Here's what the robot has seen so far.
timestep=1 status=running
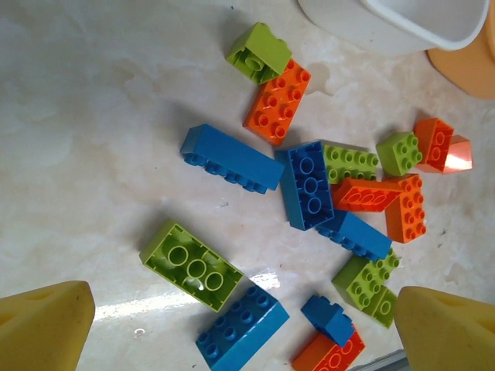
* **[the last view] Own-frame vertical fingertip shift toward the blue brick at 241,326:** down
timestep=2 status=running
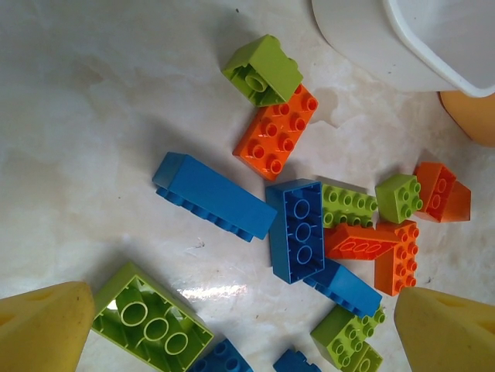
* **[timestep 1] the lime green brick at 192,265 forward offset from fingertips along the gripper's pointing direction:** 4 inches
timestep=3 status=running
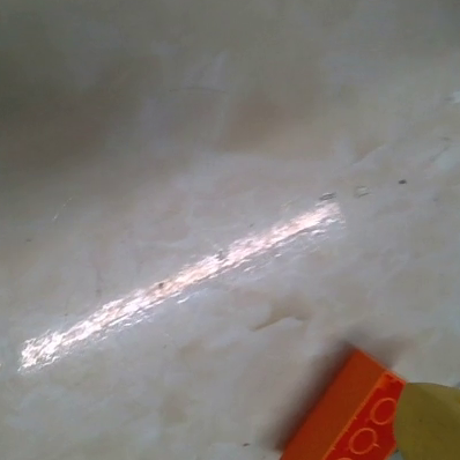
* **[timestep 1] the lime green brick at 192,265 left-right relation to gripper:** left
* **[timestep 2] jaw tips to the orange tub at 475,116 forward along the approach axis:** 8 inches
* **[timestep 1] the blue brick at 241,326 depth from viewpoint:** 8 inches
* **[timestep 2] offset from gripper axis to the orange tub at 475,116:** right 9 inches and up 0 inches
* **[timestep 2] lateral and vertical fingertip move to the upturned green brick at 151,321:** left 2 inches and down 2 inches
